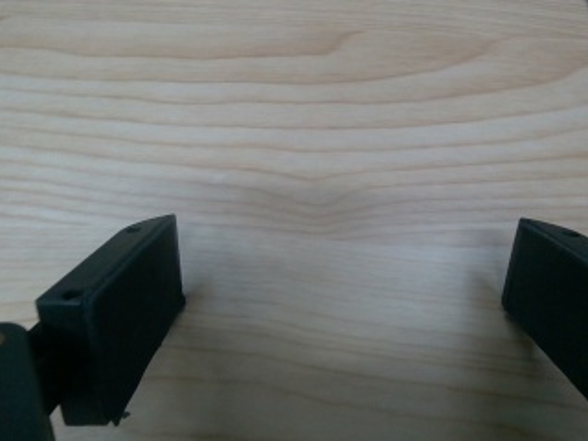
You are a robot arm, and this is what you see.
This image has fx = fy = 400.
Range to the point at 447,109? (in cm) Just the number.
14
Range to the point at 98,164? (in cm) Just the number.
13
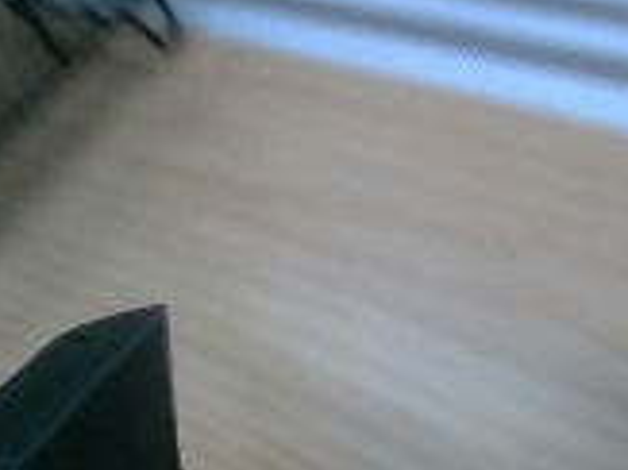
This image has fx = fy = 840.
Range to the point at 622,206? (in cm) Just the number.
20
Range to the point at 156,59? (in cm) Just the number.
28
